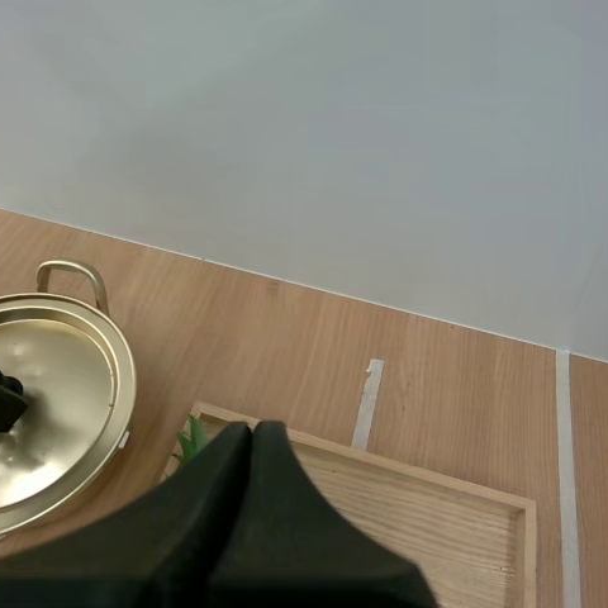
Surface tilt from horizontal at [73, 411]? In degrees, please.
5
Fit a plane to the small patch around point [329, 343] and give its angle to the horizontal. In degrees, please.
0
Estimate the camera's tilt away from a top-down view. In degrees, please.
35
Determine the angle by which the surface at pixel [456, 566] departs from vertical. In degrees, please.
90
